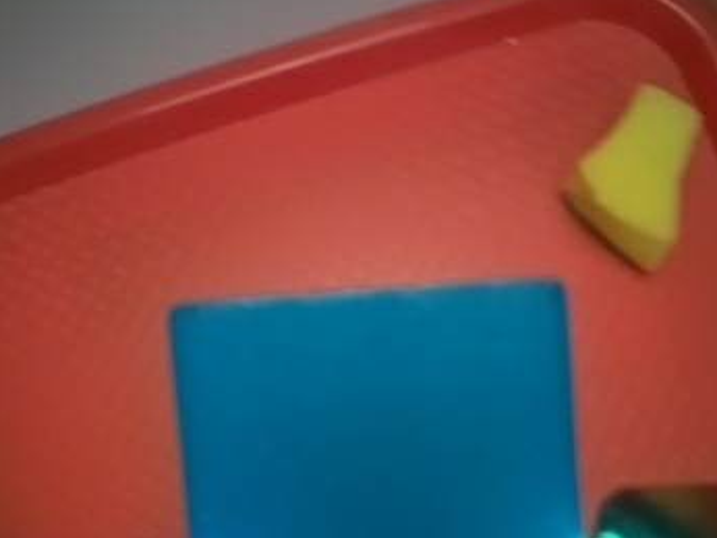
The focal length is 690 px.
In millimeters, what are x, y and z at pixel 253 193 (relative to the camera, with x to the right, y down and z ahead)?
(-41, -30, 275)

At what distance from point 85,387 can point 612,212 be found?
20.7cm

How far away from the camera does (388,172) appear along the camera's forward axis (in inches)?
10.84

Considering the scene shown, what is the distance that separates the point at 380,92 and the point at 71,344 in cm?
15.6

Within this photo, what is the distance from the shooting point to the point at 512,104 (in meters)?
0.28

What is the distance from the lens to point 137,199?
0.28 metres

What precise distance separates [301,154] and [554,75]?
107 mm

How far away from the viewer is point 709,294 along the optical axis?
26.1cm

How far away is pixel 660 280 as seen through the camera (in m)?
0.26

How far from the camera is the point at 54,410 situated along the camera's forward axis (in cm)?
25.8

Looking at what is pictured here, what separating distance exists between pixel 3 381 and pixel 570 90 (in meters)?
0.25

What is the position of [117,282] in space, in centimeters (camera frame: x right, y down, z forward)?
(-9.3, 0.5, 26.8)

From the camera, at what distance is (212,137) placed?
0.922ft

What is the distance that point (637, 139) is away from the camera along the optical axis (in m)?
0.25

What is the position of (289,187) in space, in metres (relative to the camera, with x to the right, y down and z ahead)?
(-0.027, -0.032, 0.275)

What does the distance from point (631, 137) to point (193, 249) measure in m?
0.17

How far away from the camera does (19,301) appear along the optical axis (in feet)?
0.88

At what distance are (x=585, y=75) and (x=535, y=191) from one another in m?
0.05
